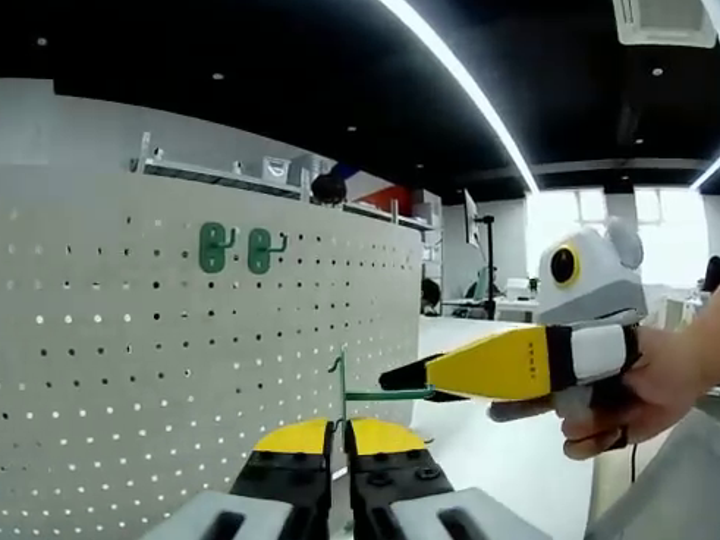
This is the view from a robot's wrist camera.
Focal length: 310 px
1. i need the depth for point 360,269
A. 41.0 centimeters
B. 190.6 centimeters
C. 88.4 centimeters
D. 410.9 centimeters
A
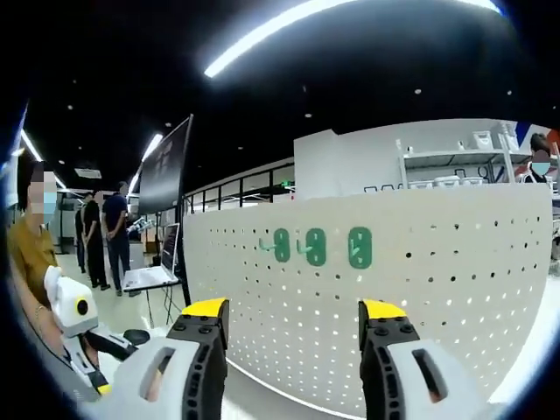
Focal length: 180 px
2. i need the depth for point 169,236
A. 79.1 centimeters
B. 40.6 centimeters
A
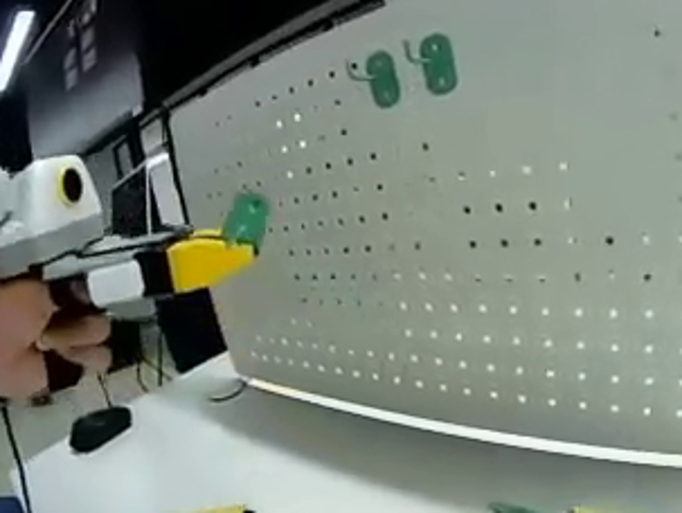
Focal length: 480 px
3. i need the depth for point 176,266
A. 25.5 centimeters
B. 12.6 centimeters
A
